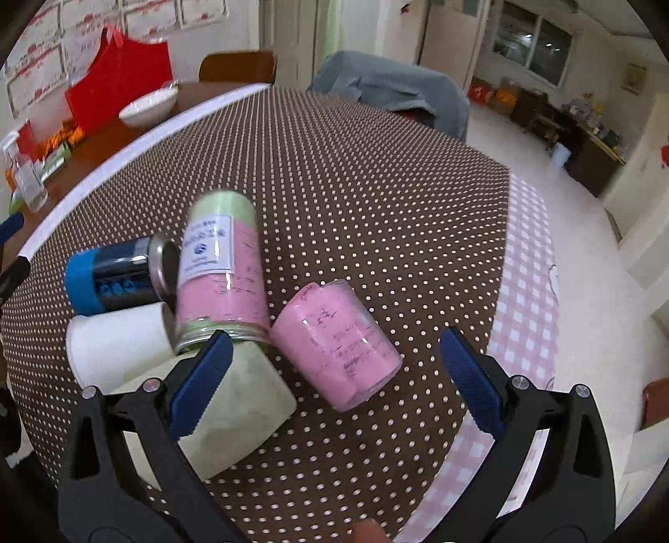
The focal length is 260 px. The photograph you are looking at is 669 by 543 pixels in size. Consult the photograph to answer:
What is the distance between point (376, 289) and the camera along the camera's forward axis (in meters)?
0.219

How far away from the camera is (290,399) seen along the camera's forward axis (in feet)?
0.413

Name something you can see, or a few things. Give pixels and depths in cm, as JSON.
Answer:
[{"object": "pink cup", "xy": [337, 345], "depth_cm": 13.3}, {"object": "green cup", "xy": [234, 422], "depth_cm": 10.1}]

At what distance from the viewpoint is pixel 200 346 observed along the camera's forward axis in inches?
4.85

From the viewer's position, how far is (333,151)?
0.347 meters

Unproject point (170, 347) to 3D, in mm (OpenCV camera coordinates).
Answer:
(-107, 58, 134)

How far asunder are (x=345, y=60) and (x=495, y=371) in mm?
844

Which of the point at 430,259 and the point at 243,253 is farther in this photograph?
the point at 430,259

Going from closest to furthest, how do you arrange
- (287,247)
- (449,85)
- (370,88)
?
(287,247), (449,85), (370,88)

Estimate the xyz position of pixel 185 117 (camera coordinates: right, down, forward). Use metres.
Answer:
(-0.324, -0.302, 0.424)

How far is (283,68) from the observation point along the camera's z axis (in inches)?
70.28

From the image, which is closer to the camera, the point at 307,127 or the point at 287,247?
the point at 287,247

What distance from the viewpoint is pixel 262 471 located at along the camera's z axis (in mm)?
126

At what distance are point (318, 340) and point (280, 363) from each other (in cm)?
6.3

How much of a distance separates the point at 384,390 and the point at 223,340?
4.87 inches

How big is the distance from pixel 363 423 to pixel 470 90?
440.2cm

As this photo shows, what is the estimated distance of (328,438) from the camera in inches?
5.72

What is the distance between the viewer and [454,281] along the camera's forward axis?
0.228 m
